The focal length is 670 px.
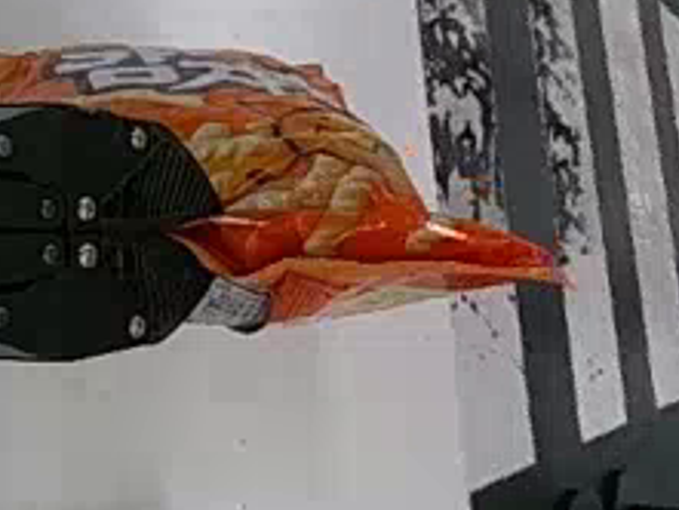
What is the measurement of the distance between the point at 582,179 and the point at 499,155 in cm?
61.0

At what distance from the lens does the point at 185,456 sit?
374mm

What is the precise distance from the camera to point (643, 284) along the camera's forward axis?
9.244ft

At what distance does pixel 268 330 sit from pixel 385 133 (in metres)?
0.196

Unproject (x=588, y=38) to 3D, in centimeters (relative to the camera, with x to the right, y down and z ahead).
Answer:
(109.6, -95.6, 278.5)

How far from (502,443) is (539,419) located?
0.222 m

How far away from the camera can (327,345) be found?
456 millimetres

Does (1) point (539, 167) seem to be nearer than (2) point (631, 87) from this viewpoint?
Yes

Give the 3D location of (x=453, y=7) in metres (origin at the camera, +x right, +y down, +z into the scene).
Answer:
(0.358, -0.778, 2.034)

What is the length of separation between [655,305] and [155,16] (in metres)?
2.964

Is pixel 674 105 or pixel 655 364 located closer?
pixel 655 364

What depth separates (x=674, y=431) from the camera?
284.0cm

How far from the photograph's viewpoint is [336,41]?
508mm

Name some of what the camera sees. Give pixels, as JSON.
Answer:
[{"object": "orange bag", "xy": [305, 176]}]

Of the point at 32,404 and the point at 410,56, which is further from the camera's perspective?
the point at 410,56

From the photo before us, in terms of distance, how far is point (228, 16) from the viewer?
439 millimetres

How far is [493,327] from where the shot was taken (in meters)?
1.933

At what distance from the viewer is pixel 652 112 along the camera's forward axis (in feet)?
10.684
